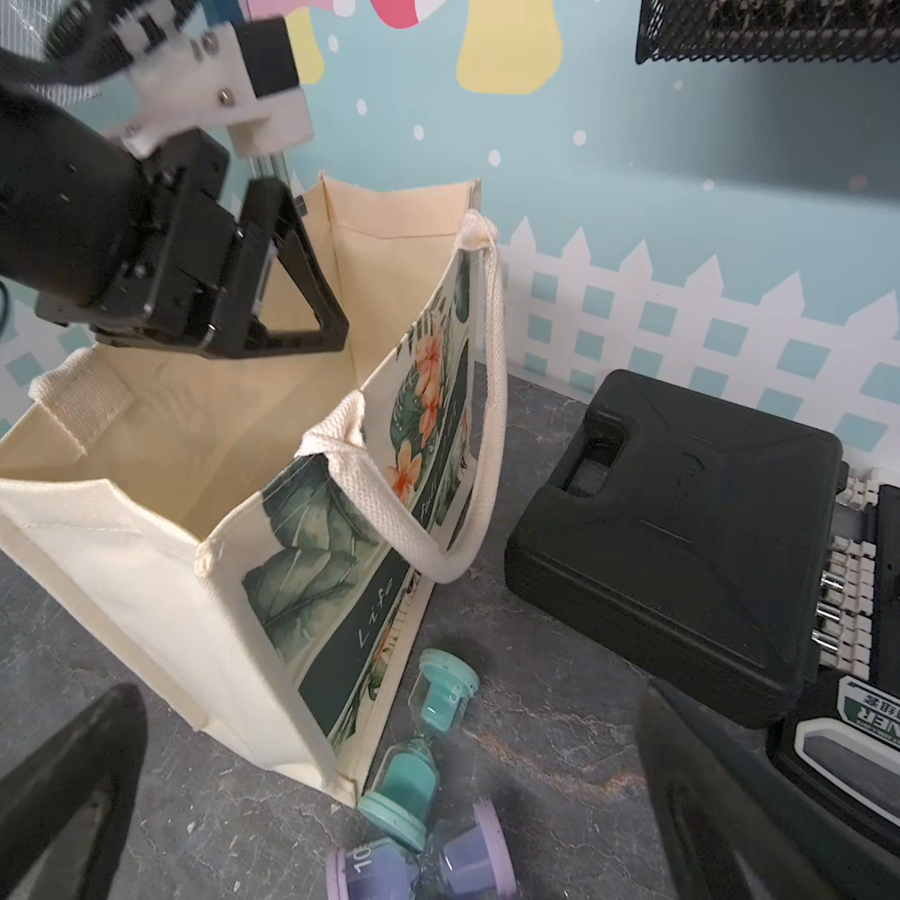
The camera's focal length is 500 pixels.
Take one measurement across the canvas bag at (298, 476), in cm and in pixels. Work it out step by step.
Actual size ~ 28.9 cm
Edge pixels: (125, 663), (498, 263)
Apparent size = sqrt((498 - 125)**2 + (663 - 263)**2) = 547 px
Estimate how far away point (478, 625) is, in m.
0.401
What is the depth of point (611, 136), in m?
0.443
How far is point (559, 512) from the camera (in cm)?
38.5
